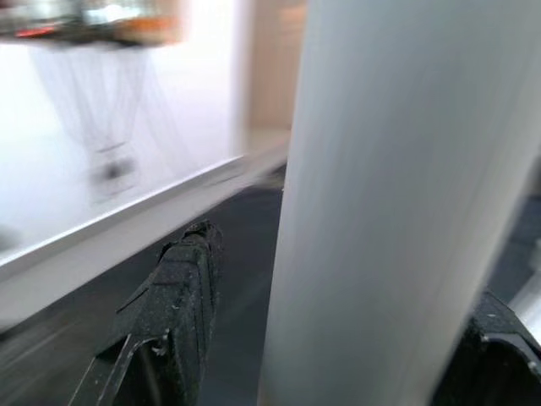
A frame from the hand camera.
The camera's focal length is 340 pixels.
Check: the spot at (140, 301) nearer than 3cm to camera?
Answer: No
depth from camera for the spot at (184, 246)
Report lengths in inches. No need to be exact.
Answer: 3
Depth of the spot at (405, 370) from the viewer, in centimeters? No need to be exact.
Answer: 6
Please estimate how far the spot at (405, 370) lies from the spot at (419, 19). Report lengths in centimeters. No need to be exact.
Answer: 6
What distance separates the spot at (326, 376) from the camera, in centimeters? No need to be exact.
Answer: 6
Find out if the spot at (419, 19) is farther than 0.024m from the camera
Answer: Yes
